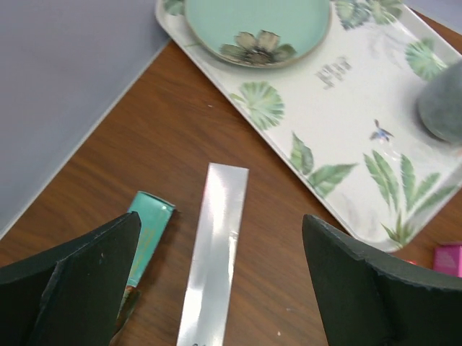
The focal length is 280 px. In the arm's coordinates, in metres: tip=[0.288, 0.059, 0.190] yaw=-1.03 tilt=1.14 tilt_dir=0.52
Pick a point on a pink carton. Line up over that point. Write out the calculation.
Pink carton: at (448, 254)
Spot straight below the gripper: (216, 239)
Error right in the picture ≈ 0.261 m
Error up in the picture ≈ -0.011 m
Picture right, in the arm's axes = (cos(yaw), sin(yaw)) = (cos(-1.03), sin(-1.03)) = (0.515, -0.857)
Picture up, in the arm's axes = (-sin(yaw), cos(yaw)) = (0.857, 0.515)
Move = error right × picture right + error up × picture up = 0.261 × (0.515, -0.857) + (-0.011) × (0.857, 0.515) = (0.125, -0.229) m
Target = tip + move = (0.288, 0.059) + (0.125, -0.229) = (0.413, -0.170) m
Length of the move = √(0.125² + (-0.229)²) = 0.261 m
Already lined up (within 0.02 m)? 0.261 ≥ 0.02, so no
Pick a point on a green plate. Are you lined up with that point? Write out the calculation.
Green plate: at (247, 32)
Spot straight below the gripper: (216, 239)
Error right in the picture ≈ 0.036 m
Error up in the picture ≈ 0.277 m
Picture right, in the arm's axes = (cos(yaw), sin(yaw)) = (cos(-1.03), sin(-1.03)) = (0.515, -0.857)
Picture up, in the arm's axes = (-sin(yaw), cos(yaw)) = (0.857, 0.515)
Move = error right × picture right + error up × picture up = 0.036 × (0.515, -0.857) + 0.277 × (0.857, 0.515) = (0.256, 0.112) m
Target = tip + move = (0.288, 0.059) + (0.256, 0.112) = (0.544, 0.171) m
Length of the move = √(0.256² + 0.112²) = 0.279 m
Lined up (within 0.02 m)? 0.279 ≥ 0.02, so no
